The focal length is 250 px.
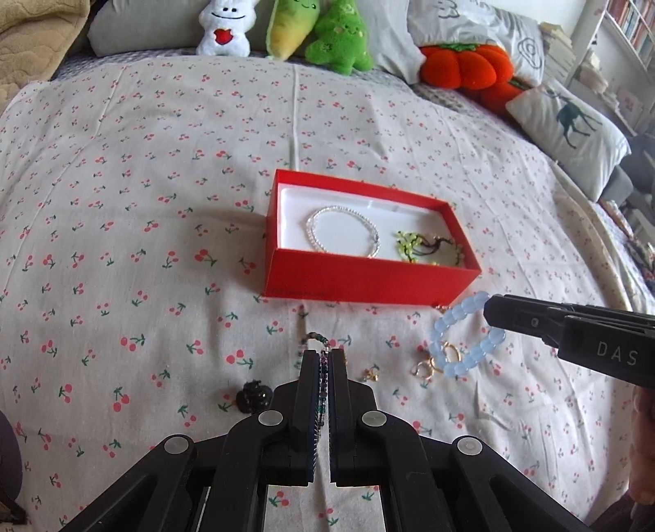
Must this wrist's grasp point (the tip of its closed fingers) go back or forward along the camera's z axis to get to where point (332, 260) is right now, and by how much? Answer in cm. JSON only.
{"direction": "forward", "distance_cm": 7.5}

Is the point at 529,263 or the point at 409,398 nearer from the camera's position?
the point at 409,398

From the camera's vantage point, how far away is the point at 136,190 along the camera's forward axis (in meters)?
0.255

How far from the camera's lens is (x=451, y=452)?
6.4 centimetres

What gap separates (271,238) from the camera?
0.219 m

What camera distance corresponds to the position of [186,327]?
0.643 feet

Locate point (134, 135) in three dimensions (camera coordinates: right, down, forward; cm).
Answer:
(-25.0, -18.1, 30.0)

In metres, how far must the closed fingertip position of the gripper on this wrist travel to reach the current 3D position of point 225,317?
0.108

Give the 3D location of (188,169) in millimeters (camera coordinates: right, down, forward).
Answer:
(-152, -115, 288)

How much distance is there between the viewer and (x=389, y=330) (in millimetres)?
244

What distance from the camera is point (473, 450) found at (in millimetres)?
61

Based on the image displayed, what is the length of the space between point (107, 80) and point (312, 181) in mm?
433

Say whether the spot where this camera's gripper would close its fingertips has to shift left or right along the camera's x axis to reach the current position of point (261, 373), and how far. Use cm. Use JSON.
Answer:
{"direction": "left", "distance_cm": 4.5}

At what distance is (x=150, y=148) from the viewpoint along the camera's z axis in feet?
0.958

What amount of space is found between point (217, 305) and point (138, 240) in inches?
3.81

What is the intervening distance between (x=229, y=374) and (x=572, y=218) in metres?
0.653

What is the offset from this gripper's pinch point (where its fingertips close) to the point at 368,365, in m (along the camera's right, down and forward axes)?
(0.031, 0.034, 0.092)

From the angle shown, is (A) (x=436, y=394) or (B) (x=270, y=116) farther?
(B) (x=270, y=116)

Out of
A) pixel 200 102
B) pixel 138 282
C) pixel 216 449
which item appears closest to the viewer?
pixel 216 449

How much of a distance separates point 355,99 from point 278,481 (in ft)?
1.667

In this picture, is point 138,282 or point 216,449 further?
point 138,282

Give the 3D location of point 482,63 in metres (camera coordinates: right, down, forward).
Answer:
(0.442, -0.607, 0.619)

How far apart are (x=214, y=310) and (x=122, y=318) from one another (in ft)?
0.240

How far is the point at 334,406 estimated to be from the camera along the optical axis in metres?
0.084

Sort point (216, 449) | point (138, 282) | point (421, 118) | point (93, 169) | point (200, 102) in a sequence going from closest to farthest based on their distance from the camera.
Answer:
point (216, 449), point (138, 282), point (93, 169), point (200, 102), point (421, 118)

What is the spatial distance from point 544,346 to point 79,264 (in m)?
0.479

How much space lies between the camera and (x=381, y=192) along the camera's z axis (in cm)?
27.4
